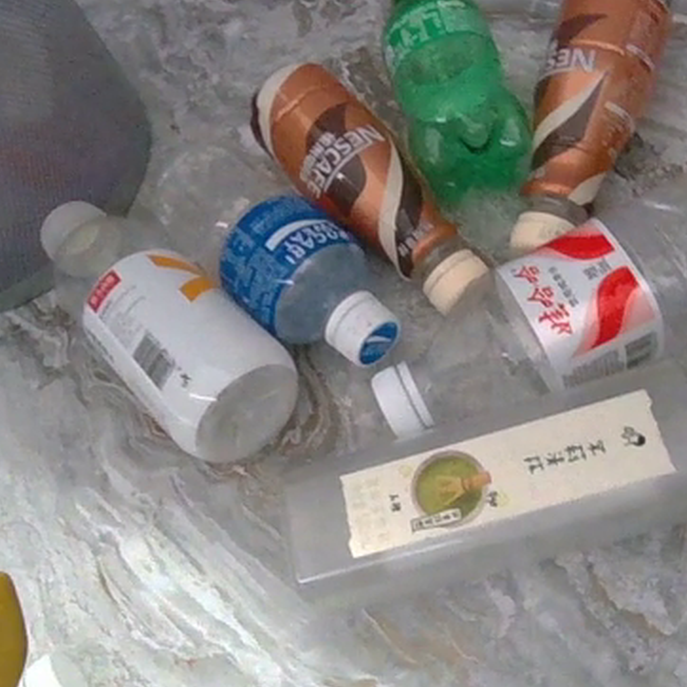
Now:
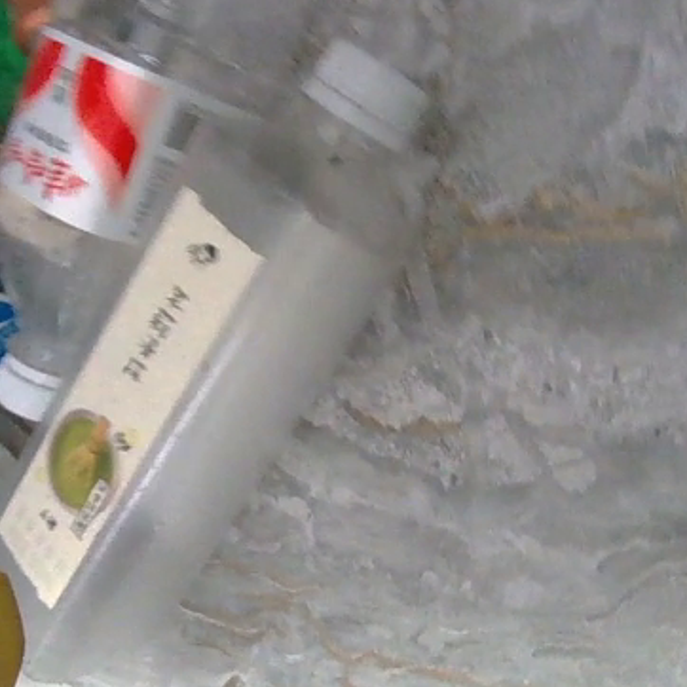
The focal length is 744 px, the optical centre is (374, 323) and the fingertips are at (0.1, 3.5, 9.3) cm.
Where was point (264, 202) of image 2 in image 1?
out of view
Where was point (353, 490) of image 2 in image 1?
[558, 623]
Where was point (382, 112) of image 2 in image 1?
out of view
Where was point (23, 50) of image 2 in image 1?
[520, 190]
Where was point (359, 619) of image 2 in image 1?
out of view
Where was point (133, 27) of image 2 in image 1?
[665, 273]
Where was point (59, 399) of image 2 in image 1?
[452, 436]
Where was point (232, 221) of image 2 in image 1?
[666, 433]
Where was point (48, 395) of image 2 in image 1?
[415, 417]
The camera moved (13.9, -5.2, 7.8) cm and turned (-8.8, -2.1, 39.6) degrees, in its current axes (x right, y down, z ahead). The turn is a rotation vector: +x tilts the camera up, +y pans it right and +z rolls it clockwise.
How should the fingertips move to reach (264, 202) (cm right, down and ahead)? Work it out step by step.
Same point in image 1: out of view, so can't triangulate
Estimated depth ~ 18.2 cm
Right of the camera = (x - centre x) * depth / focal length = (264 - 374) * 18.2 / 744 = -2.7 cm
Down from the camera = (y - centre y) * depth / focal length = (202 - 323) * 18.2 / 744 = -3.0 cm
Offset = (right, down, depth) - fingertips = (-2.7, -3.0, 18.2) - (0.1, 3.5, 9.3) = (-2.8, -6.5, 8.9) cm
Would closing now pinch that exact spot? no
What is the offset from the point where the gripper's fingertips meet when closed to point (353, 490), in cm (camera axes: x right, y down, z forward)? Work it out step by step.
Same point in image 1: (558, 623)
Lens distortion: small
With the camera's turn undone = (558, 623) rotated by (8.8, 2.1, -39.6) degrees = (688, 321)
Shift in x = 688 - 353 = 335 px
Pixels from centre = 688 - 374 = 314 px
Depth = (focal length * move right - pixels from centre * move ahead) / shift = (744 * 13.9 - 314 * 7.8) / 335 = (10341.6 - 2449.2) / 335 = 7892.4 / 335 = 23.6 cm
Right of the camera = (x - centre x) * depth / focal length = (353 - 374) * 23.6 / 744 = -0.7 cm
Down from the camera = (y - centre y) * depth / focal length = (490 - 323) * 23.6 / 744 = 5.3 cm
Offset = (right, down, depth) - fingertips = (-0.7, 5.3, 23.6) - (0.1, 3.5, 9.3) = (-0.8, 1.8, 14.3) cm
Would closing now pinch that exact spot? no
